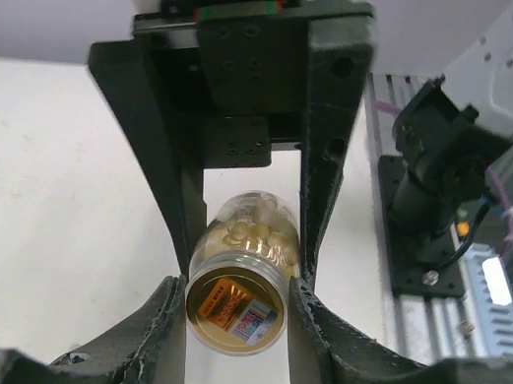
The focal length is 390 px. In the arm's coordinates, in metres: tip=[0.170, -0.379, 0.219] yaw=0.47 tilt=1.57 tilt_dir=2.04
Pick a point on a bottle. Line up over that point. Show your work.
Bottle: pixel (245, 258)
Going straight down, the gripper lands at: (240, 286)
Gap right in the image ≈ 0.002 m
Gap up in the image ≈ 0.006 m
Image right, in the arm's axes = (cos(yaw), sin(yaw)) = (cos(0.47), sin(0.47)) = (0.892, 0.453)
Image up, in the arm's axes = (-sin(yaw), cos(yaw)) = (-0.453, 0.892)
Move = gap right · image right + gap up · image up = 0.002 · (0.892, 0.453) + 0.006 · (-0.453, 0.892) = (-0.001, 0.006) m
Goal = tip + move = (0.170, -0.379) + (-0.001, 0.006) = (0.169, -0.373) m
Length of the move = √((-0.001)² + 0.006²) = 0.006 m
Already lined up (within 0.02 m)? 0.006 < 0.02, so yes
